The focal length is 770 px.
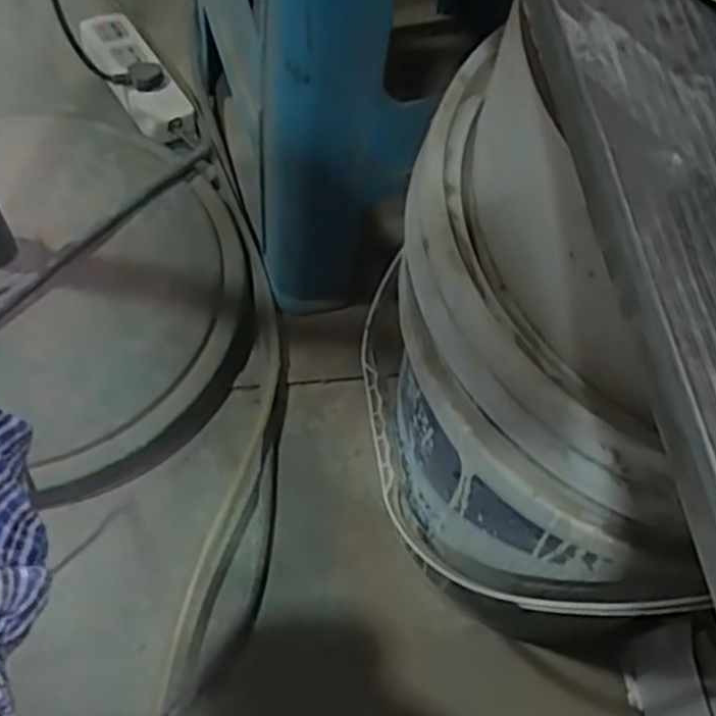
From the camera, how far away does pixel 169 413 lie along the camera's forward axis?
68.1 centimetres

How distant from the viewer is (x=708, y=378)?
0.531 ft

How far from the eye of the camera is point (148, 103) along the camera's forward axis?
0.88 metres

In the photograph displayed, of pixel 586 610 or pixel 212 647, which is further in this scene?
pixel 212 647

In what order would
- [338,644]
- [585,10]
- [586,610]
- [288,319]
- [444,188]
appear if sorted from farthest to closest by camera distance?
[288,319]
[338,644]
[586,610]
[444,188]
[585,10]

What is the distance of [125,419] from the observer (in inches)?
26.19

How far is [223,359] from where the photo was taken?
2.353 feet

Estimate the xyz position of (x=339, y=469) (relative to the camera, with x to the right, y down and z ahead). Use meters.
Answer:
(-0.017, 0.102, 0.692)

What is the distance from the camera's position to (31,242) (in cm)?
71.9

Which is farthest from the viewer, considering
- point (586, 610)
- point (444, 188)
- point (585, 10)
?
point (586, 610)

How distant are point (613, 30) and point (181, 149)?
2.322ft

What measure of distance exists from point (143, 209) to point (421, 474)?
427 mm

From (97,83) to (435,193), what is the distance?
672 mm

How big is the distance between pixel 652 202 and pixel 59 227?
0.66m

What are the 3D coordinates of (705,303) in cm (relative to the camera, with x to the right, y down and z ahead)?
(7.6, -1.2, 17.1)

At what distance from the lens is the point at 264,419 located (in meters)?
0.71

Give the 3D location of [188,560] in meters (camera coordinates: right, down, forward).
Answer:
(-0.143, 0.171, 0.635)

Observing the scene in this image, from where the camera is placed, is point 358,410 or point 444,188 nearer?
point 444,188

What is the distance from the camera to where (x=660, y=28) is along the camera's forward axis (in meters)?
0.21

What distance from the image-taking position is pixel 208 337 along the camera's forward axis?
709 mm

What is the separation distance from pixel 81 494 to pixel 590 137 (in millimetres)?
569

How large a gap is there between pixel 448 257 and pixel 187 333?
0.42m

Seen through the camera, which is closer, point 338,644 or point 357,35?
point 357,35
